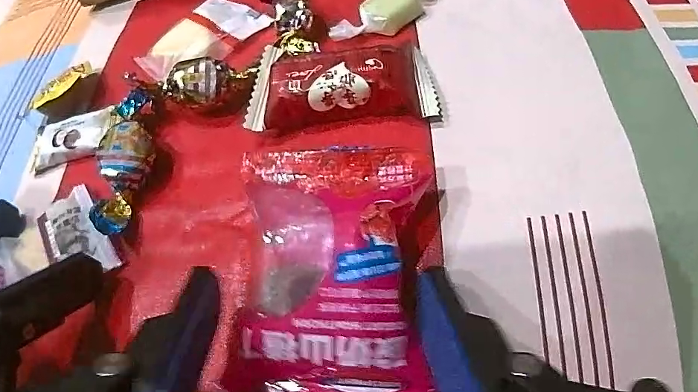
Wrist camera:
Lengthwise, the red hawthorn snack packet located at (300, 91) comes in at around 6.5 centimetres.
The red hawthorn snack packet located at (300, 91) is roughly 2.5 centimetres across.
